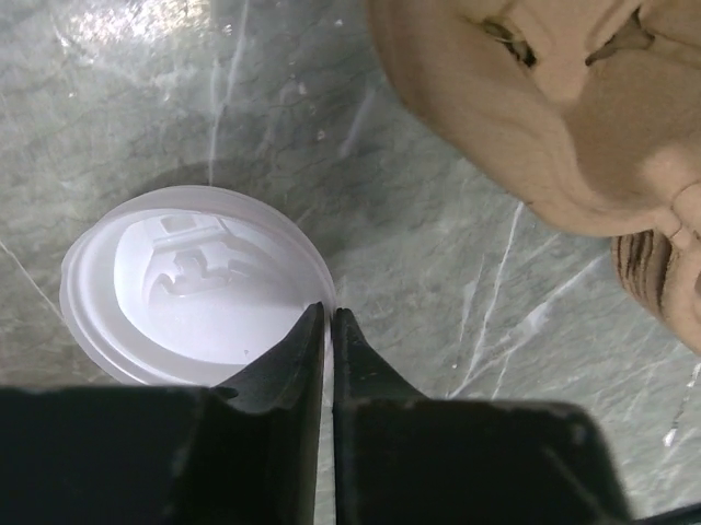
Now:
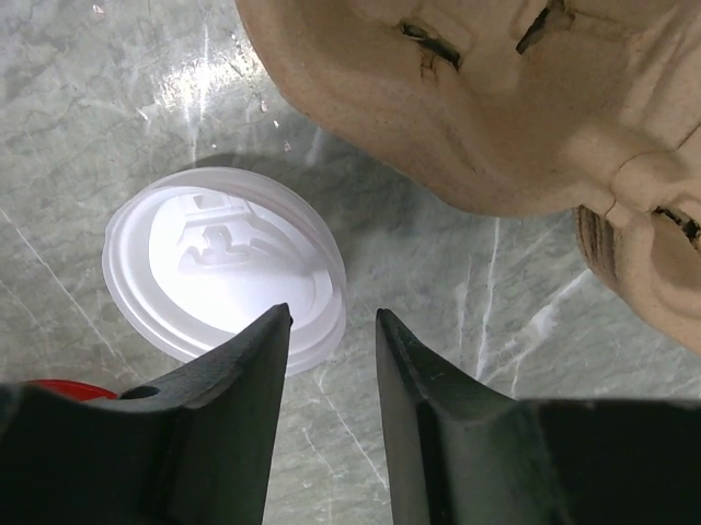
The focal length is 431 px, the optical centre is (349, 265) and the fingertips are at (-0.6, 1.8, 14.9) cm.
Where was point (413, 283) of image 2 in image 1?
[426, 282]
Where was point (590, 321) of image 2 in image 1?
[576, 317]
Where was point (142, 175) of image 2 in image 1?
[148, 155]
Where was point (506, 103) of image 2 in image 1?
[568, 114]
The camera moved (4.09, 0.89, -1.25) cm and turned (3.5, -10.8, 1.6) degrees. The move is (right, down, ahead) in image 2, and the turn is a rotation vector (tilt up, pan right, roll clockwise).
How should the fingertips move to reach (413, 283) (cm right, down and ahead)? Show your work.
In image 1: (426, 282)
Lens distortion: small
With the camera's turn undone = (426, 282) rotated by (-3.5, 10.8, -1.6) degrees = (515, 307)
Disparity in x = 515 - 413 = 102 px
Pixels from centre = 515 - 349 = 166 px
Depth = (focal length × move right - pixels from centre × move ahead) / disparity = (431 × 4.09 - 166 × (-1.25)) / 102 = (1762.79 - (-207.5)) / 102 = 1970.29 / 102 = 19.3 cm
Right of the camera = (x - centre x) × depth / focal length = (413 - 349) × 19.3 / 431 = 2.9 cm
Down from the camera = (y - centre y) × depth / focal length = (283 - 265) × 19.3 / 431 = 0.8 cm
Offset = (right, down, depth) - fingertips = (2.9, 0.8, 19.3) - (-0.6, 1.8, 14.9) = (3.5, -1.0, 4.4) cm
Is that point where the fingertips would close? no
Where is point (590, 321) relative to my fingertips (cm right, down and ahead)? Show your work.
In image 1: (576, 317)
Lens distortion: small
With the camera's turn undone = (576, 317) rotated by (-3.5, 10.8, -1.6) degrees = (698, 344)
Disparity in x = 698 - 590 = 108 px
Pixels from centre = 698 - 349 = 349 px
Depth = (focal length × move right - pixels from centre × move ahead) / disparity = (431 × 4.09 - 349 × (-1.25)) / 108 = (1762.79 - (-436.25)) / 108 = 2199.04 / 108 = 20.4 cm
Right of the camera ≈ 11.6 cm
Down from the camera ≈ 2.7 cm
Offset = (right, down, depth) - fingertips = (11.6, 2.7, 20.4) - (-0.6, 1.8, 14.9) = (12.2, 0.9, 5.5) cm
Is that point where the fingertips would close? no
